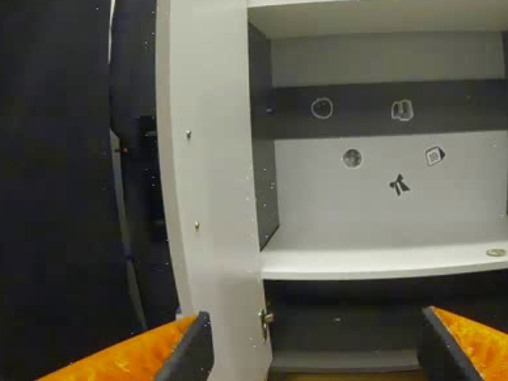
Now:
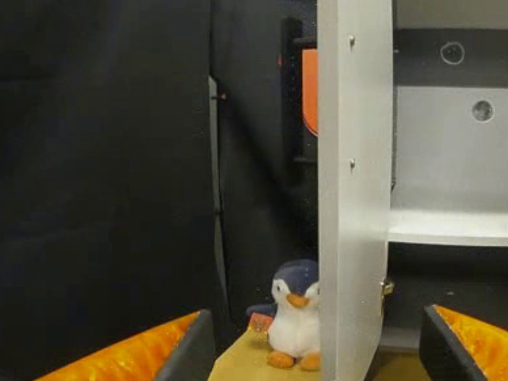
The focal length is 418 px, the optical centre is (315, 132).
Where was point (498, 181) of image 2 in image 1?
[368, 220]
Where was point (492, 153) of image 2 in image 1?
[363, 196]
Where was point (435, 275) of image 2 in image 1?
[320, 305]
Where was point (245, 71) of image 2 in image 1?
[142, 126]
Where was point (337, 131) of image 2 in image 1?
[178, 204]
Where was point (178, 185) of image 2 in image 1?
[89, 232]
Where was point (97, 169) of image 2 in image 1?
[14, 220]
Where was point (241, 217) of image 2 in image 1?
[150, 260]
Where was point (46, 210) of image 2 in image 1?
out of view
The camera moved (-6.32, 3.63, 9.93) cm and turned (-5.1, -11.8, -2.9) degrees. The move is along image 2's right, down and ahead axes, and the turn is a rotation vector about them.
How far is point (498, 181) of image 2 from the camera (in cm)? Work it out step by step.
Match in image 1: (368, 220)
Lens distortion: too large to triangulate
Estimated depth ≈ 73.3 cm
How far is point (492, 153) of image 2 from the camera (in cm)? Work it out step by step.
Match in image 1: (363, 196)
Lens distortion: too large to triangulate
Estimated depth ≈ 73.1 cm
